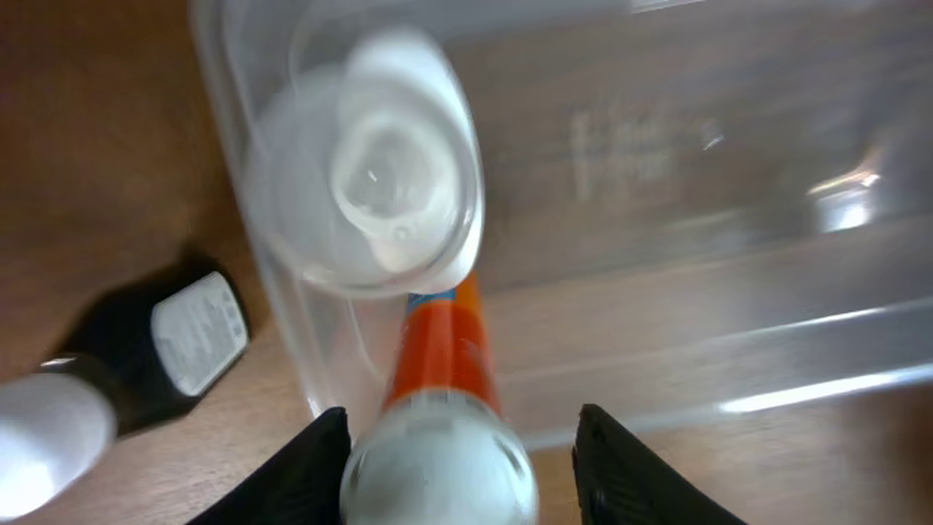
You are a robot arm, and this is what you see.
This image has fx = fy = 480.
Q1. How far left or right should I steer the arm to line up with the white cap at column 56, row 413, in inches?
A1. 4.0 left

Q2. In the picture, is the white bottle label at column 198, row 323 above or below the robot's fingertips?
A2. above

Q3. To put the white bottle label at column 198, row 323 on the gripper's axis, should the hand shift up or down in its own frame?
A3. down

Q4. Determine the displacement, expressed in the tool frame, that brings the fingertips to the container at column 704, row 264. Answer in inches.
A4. 4.4 right, 1.0 down, 5.0 forward

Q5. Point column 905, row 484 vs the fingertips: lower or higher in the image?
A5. lower

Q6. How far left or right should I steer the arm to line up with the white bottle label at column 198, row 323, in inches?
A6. 4.0 left

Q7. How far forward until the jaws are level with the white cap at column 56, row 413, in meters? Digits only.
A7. 0.018

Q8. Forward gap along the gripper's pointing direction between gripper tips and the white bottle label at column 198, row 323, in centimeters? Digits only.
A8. 7.8

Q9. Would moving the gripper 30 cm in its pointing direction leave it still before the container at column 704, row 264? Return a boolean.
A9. false

